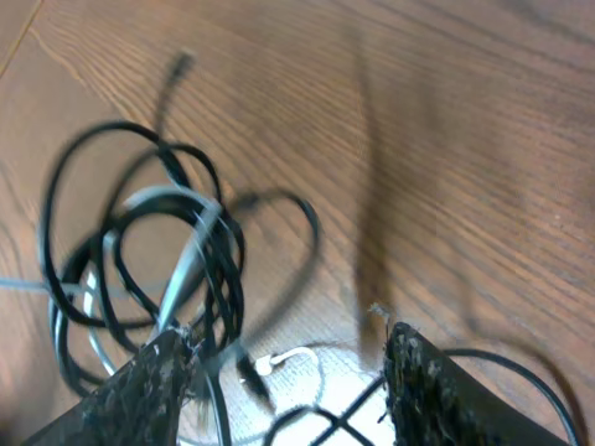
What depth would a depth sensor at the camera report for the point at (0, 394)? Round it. 46 cm.
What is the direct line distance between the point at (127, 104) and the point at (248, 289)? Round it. 29 cm.
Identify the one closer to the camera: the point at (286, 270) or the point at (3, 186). The point at (286, 270).
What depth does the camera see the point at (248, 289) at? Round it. 32 cm.
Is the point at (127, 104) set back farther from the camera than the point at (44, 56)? No.
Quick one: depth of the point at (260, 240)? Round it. 32 cm.
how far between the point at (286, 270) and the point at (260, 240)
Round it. 4 cm.
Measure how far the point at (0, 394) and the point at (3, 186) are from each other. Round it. 30 cm.
